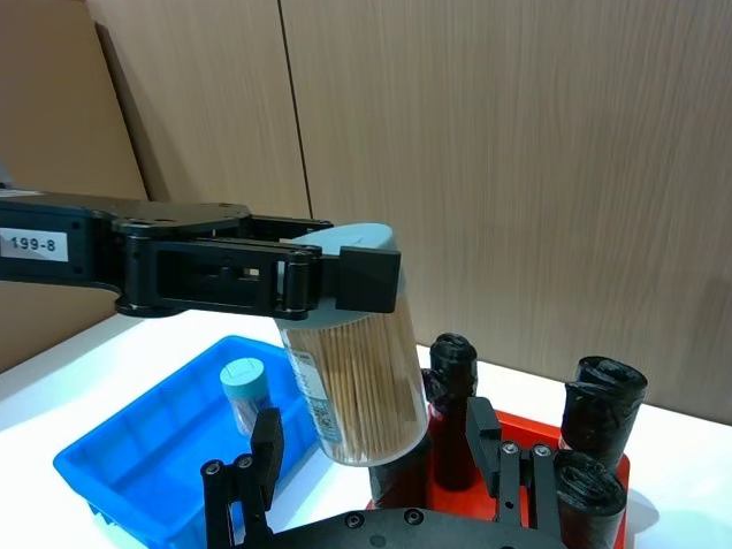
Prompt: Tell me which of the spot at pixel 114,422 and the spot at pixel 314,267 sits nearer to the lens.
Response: the spot at pixel 314,267

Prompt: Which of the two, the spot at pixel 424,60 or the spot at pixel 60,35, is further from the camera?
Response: the spot at pixel 60,35

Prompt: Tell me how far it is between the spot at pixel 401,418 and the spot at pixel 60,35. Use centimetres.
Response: 84.5cm

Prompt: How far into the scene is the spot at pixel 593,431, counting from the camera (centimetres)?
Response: 34.0cm

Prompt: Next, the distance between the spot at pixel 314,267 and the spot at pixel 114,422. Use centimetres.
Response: 45.8cm

